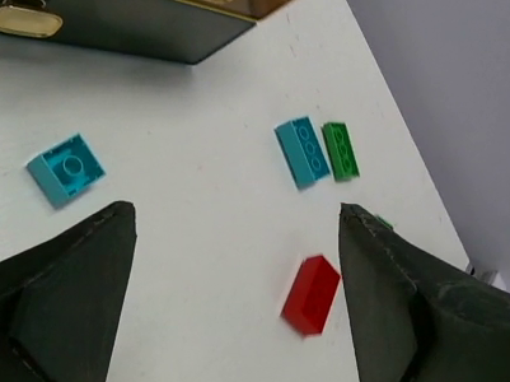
how wide the red lego brick is?
Answer: 0.037m
how long the red lego brick is?
Answer: 0.065m
Looking at this photo, what's the depth of the red lego brick?
Answer: 0.418m
